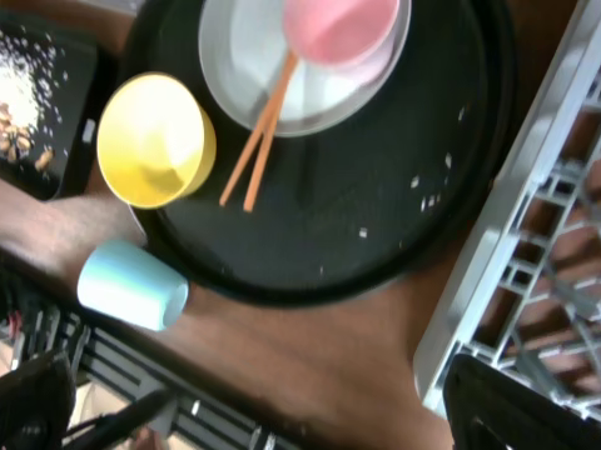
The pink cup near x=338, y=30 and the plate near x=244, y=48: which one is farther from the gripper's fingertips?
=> the plate
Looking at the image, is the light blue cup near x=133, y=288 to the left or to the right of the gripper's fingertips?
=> left
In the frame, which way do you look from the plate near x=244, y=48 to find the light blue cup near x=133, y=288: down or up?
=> down
